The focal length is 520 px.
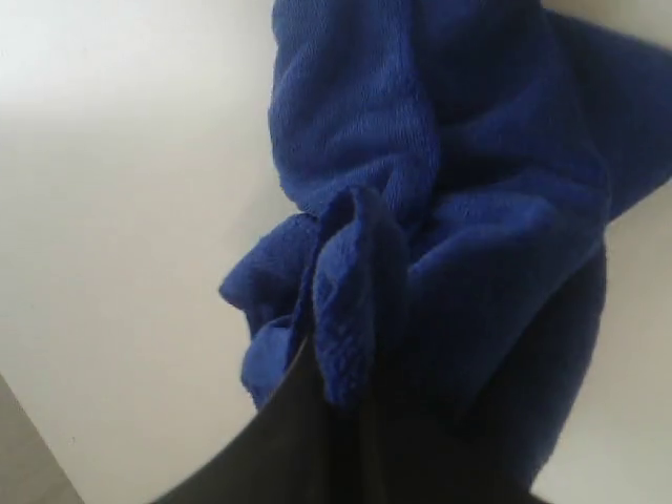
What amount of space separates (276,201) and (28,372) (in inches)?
12.23

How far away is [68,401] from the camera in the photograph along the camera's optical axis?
16.92 inches

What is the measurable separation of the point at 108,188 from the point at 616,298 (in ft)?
0.989

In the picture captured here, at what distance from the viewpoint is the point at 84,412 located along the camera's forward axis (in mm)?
423

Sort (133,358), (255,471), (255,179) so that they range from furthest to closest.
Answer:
(133,358) → (255,179) → (255,471)

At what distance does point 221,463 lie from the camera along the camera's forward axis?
0.222 ft

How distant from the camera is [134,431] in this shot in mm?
400

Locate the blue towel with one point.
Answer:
(357, 285)

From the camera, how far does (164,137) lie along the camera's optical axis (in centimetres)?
31.0

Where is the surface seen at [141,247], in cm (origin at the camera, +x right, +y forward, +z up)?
(-12.8, 34.5, -1.2)

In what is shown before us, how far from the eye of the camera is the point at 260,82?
0.272m

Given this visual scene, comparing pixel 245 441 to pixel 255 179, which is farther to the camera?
pixel 255 179

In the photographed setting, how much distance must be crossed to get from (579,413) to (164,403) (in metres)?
0.274

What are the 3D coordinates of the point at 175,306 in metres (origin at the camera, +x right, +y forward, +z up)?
(-0.106, 0.346, -0.052)

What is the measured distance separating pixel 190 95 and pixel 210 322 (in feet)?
0.471

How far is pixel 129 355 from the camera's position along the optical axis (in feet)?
1.245

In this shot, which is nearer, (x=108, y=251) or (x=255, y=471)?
(x=255, y=471)

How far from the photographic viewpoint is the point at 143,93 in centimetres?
30.8
